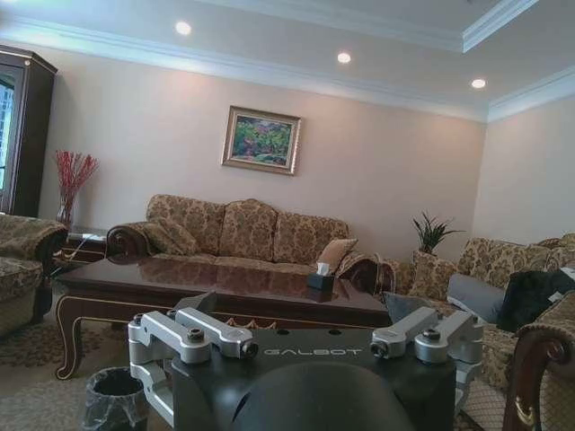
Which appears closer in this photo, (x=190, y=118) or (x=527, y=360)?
(x=527, y=360)

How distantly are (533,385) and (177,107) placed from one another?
11.955ft

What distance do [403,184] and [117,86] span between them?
3272 millimetres

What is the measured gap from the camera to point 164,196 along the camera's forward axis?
11.423 ft

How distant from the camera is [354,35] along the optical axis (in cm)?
307.3

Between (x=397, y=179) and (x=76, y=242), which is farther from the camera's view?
(x=397, y=179)

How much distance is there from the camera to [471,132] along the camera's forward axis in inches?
161.22

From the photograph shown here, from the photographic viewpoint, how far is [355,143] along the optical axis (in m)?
3.933

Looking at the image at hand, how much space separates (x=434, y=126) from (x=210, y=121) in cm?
253.5

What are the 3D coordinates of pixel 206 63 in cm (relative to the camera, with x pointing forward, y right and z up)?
(373.1, -82.0, 165.0)

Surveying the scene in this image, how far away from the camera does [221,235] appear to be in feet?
11.494

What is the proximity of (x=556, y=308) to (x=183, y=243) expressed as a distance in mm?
2534

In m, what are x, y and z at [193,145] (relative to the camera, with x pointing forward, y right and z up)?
(3.745, -0.954, 0.779)

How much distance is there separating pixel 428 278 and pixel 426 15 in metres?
2.101

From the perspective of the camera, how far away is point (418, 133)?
401.6 cm

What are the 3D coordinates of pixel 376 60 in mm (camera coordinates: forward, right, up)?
(3454, 924, 1556)

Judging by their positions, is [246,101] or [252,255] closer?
[252,255]

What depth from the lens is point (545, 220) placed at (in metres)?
3.164

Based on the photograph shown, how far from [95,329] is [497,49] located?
3.820 m

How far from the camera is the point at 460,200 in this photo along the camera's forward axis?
13.359 feet

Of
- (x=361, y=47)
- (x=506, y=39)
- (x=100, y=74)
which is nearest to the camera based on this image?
(x=506, y=39)

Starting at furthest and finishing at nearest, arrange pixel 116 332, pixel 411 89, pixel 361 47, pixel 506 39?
pixel 411 89, pixel 361 47, pixel 506 39, pixel 116 332

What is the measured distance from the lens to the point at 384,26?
2.967 metres
